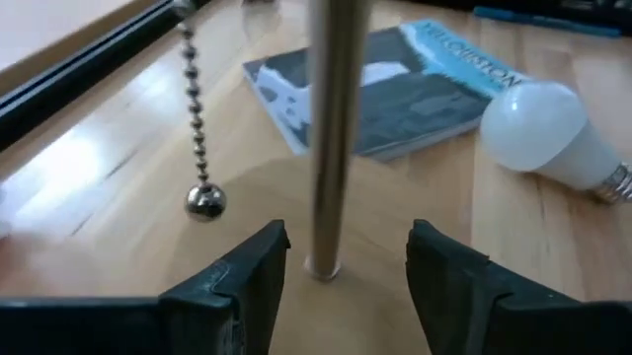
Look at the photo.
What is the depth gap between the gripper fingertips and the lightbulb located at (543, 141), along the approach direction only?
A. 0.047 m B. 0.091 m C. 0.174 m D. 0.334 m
B

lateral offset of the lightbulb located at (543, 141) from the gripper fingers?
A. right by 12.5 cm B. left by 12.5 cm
A

